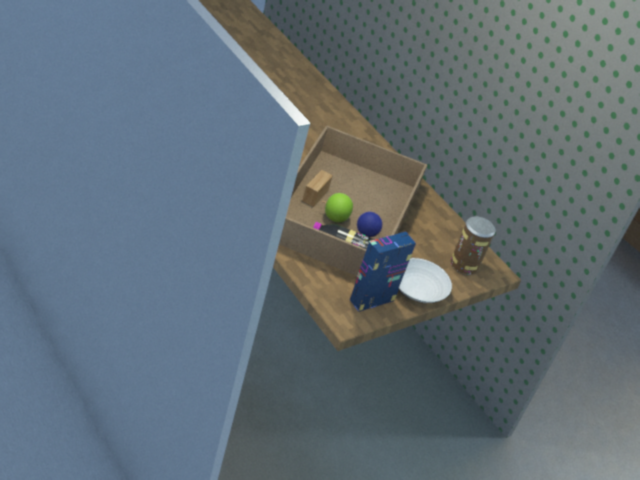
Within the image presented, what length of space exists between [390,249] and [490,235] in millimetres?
296

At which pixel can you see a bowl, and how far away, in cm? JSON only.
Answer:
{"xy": [425, 281], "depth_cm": 217.2}

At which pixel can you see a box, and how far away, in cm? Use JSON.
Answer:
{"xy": [382, 271], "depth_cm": 200.4}

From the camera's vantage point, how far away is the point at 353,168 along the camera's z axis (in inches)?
95.42

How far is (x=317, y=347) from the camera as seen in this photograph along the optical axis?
297.1cm

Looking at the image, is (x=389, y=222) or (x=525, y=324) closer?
(x=389, y=222)

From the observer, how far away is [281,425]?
2.726m

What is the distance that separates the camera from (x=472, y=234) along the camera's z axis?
215.1 centimetres

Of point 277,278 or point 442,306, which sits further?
point 277,278

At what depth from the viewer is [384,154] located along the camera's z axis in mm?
2393

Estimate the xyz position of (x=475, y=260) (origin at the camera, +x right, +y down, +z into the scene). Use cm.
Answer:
(34.1, 4.5, 219.2)

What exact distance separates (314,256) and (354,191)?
272 millimetres

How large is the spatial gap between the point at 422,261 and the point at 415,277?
0.129 ft

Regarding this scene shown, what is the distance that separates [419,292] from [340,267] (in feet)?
0.582

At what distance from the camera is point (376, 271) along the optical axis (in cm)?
199.2

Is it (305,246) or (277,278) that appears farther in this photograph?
(277,278)

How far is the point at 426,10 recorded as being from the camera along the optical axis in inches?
107.88

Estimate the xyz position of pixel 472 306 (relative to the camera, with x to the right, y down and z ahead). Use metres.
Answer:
(0.437, 0.190, 2.862)

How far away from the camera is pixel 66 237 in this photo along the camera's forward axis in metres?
2.451
